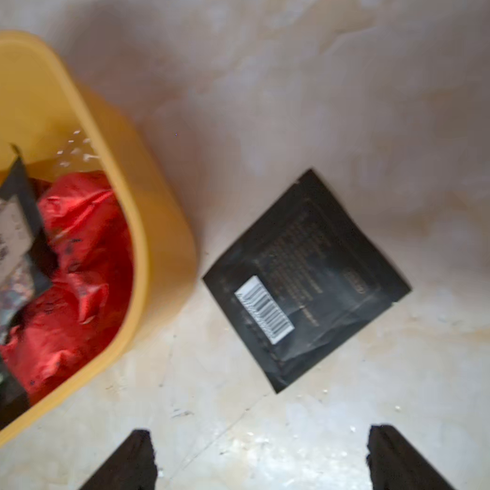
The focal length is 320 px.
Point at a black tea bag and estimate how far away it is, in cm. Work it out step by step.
Pixel: (308, 278)
Edges: (234, 329), (360, 230)
Span in the image = √((360 − 234)² + (329 − 230)²) = 160 px
True span ≈ 8.9 cm
Depth = focal length × true span ÷ span in the image = 320 × 8.9 ÷ 160 = 17.8 cm
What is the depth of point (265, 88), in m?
0.18
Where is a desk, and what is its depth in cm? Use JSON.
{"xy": [488, 142], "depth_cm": 14.7}
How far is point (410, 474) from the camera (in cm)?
7.4
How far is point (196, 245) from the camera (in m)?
0.20
